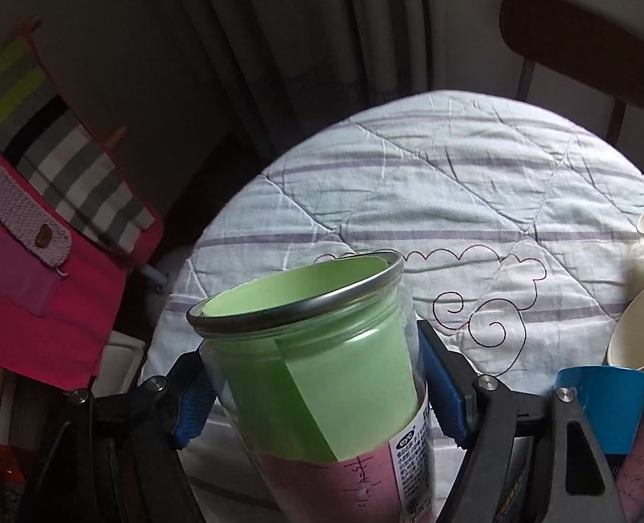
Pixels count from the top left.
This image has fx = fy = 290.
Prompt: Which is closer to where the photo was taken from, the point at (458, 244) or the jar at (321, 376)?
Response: That would be the jar at (321, 376).

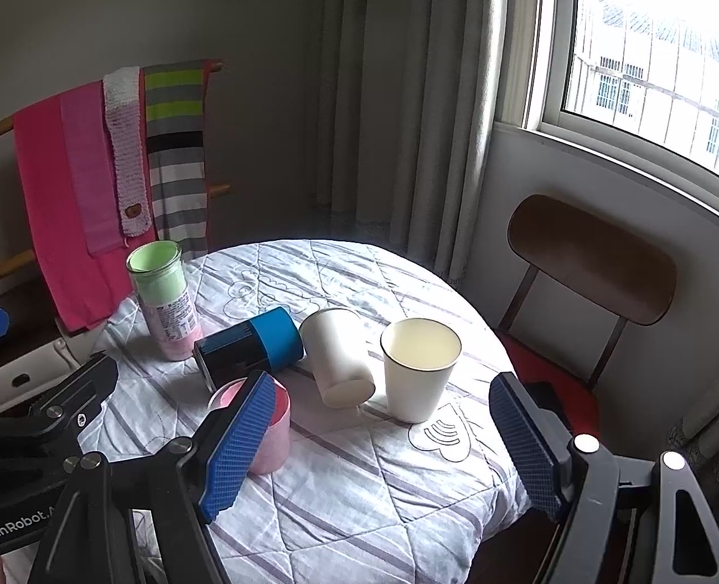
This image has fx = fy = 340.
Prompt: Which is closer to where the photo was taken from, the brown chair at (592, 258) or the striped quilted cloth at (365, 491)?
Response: That would be the striped quilted cloth.

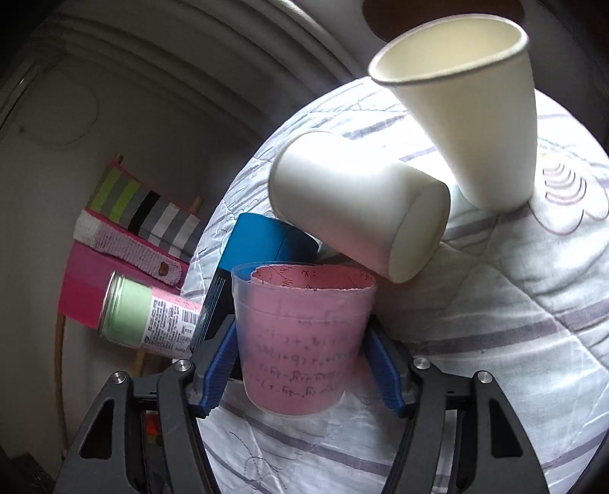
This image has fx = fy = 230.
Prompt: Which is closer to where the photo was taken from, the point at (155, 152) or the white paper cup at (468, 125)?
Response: That would be the white paper cup at (468, 125).

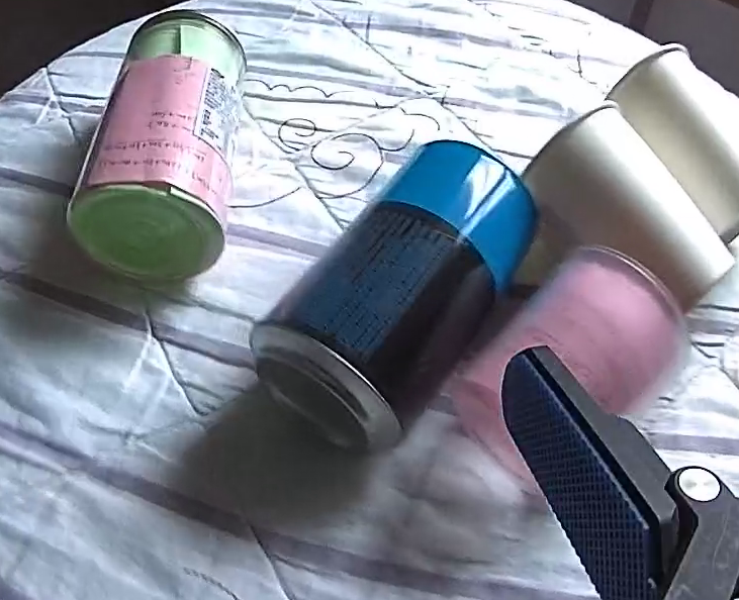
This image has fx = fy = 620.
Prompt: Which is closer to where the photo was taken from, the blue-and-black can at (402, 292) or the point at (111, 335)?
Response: That would be the blue-and-black can at (402, 292).

